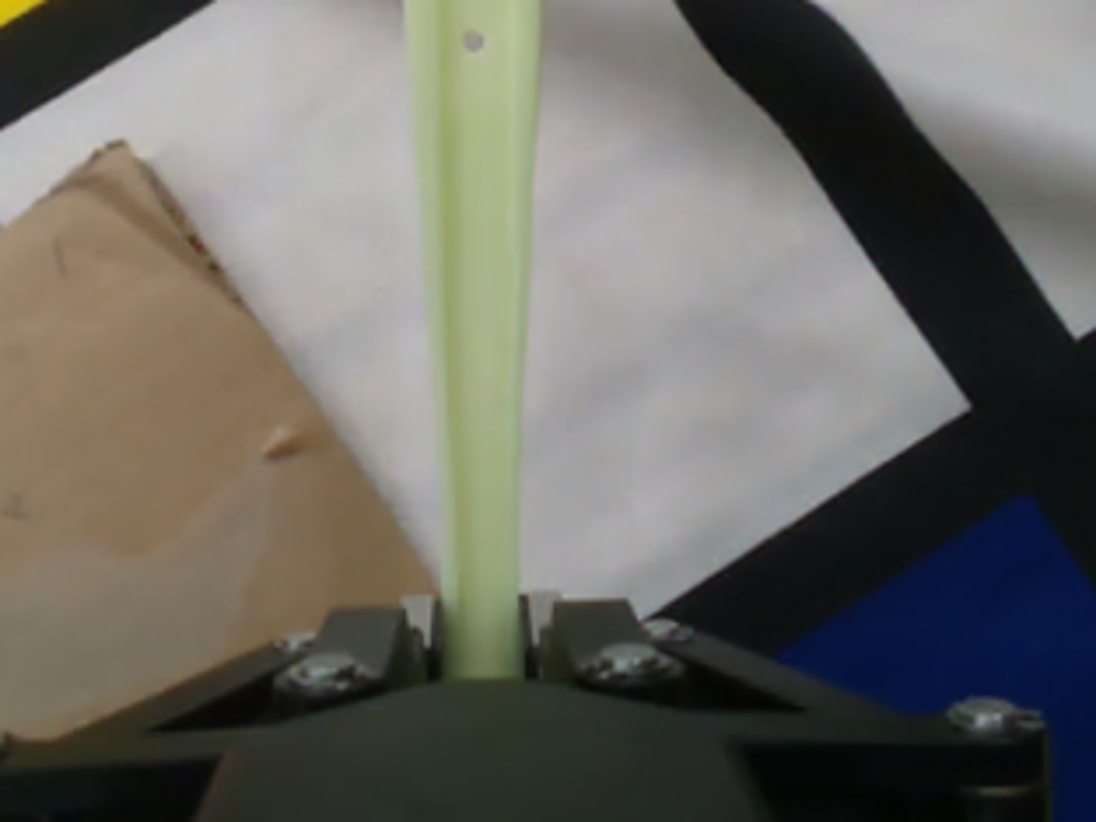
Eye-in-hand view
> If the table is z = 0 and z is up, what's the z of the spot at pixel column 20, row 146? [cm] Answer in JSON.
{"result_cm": 0.0}
